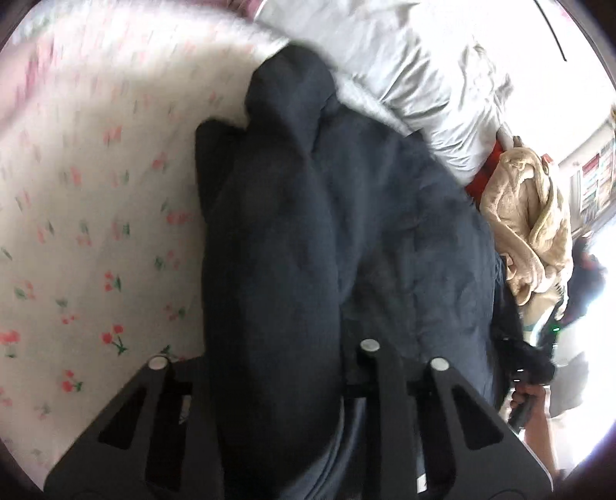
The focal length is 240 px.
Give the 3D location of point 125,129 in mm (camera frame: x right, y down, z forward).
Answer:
(-117, -79, 114)

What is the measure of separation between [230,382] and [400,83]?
57.9 cm

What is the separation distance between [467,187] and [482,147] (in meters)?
0.15

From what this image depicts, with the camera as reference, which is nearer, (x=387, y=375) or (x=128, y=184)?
(x=387, y=375)

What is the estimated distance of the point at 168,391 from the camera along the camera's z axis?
6.0 cm

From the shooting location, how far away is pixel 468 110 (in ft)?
1.43

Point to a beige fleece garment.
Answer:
(526, 216)

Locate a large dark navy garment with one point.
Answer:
(308, 230)

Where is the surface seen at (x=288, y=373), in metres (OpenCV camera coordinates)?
(-0.003, 0.039, 0.065)

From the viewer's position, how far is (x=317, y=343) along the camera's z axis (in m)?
0.07

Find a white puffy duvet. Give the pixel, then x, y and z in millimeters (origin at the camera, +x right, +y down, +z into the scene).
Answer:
[415, 85], at (263, -364, 395)

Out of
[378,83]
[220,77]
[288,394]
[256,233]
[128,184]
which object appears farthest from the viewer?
[378,83]

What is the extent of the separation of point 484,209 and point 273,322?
2.556 feet

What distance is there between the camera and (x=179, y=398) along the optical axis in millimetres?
66

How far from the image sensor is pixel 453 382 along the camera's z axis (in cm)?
5.6

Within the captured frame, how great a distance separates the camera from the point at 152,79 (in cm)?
12.9

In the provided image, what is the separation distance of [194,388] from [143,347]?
0.05m

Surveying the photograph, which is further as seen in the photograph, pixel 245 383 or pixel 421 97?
pixel 421 97

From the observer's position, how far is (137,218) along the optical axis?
11.0cm

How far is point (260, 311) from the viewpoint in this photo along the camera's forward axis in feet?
0.23
